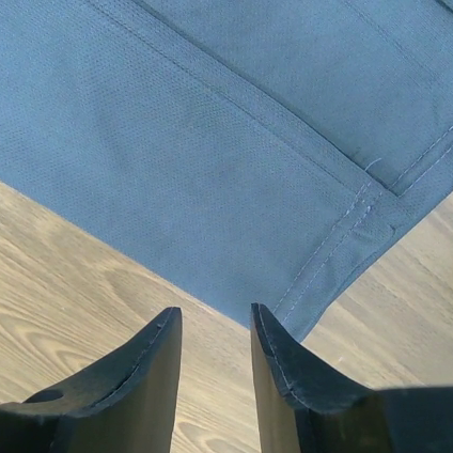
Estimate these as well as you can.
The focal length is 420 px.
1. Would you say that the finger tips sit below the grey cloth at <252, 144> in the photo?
Yes.
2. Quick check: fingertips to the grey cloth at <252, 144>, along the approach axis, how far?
The grey cloth at <252, 144>: 6.9 centimetres.
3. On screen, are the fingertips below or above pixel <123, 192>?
In the photo, the fingertips are below pixel <123, 192>.
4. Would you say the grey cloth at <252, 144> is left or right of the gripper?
It's right for the grey cloth at <252, 144>.
